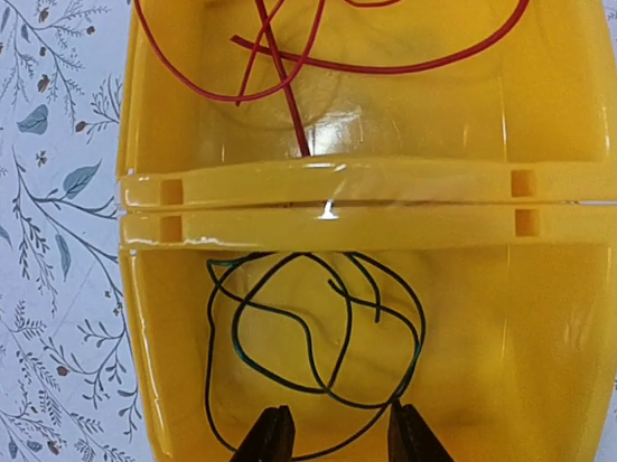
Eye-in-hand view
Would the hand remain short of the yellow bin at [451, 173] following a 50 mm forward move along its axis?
no

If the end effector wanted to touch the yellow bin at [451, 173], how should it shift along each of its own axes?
right by 26 mm, up by 62 mm and forward by 20 mm

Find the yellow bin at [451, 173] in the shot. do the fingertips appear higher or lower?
lower

